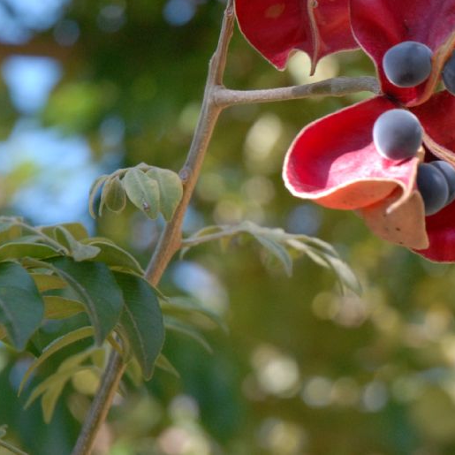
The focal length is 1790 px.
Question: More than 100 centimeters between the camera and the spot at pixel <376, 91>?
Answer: No

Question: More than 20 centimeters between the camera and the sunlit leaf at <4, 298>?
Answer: Yes

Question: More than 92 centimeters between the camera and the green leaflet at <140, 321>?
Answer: No

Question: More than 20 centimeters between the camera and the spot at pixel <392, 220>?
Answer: Yes

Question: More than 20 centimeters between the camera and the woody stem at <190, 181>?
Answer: Yes

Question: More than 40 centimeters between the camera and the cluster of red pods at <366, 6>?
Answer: Yes

